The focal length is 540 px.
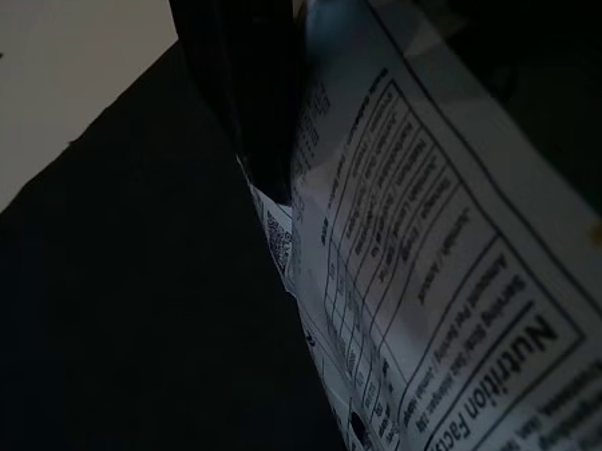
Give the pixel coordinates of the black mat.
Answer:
[90, 370]

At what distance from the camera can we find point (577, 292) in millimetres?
60

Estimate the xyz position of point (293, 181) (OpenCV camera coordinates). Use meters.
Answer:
(-0.001, -0.007, 0.088)

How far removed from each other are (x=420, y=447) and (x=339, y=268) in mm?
28

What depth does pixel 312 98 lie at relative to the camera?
78 millimetres

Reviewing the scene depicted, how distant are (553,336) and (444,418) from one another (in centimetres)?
1.7

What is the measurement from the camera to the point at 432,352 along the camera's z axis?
0.067 meters

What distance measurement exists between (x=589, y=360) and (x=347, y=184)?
0.119 ft

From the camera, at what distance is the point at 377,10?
68mm

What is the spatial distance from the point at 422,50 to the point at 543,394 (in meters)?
0.043

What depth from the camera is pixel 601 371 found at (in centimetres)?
5.8

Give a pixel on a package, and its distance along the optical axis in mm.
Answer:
[463, 328], 66 mm

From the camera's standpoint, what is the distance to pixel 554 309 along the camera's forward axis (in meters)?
0.062

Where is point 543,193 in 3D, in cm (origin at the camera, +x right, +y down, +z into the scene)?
(2.8, -0.4, 6.2)

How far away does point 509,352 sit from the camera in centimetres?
6.5

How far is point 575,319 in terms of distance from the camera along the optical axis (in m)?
0.060
